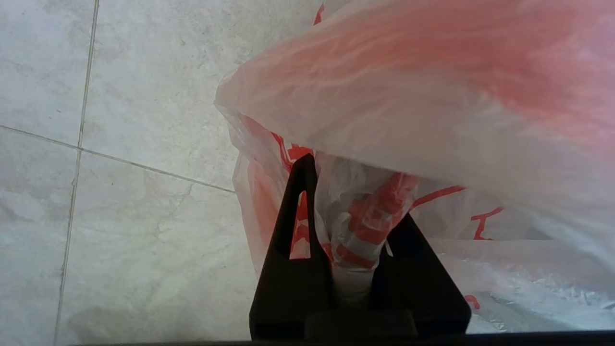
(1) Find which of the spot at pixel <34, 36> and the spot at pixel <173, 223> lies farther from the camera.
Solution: the spot at pixel <173, 223>
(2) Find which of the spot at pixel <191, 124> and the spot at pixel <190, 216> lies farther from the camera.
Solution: the spot at pixel <190, 216>
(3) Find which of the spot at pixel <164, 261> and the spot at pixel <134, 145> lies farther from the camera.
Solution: the spot at pixel <164, 261>
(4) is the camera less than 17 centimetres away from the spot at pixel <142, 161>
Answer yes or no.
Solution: no
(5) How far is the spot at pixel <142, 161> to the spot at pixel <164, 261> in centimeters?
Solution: 13.9 centimetres
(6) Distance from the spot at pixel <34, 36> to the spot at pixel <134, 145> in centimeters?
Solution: 12.1 centimetres
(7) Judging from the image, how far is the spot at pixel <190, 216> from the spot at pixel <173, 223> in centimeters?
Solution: 2.2 centimetres
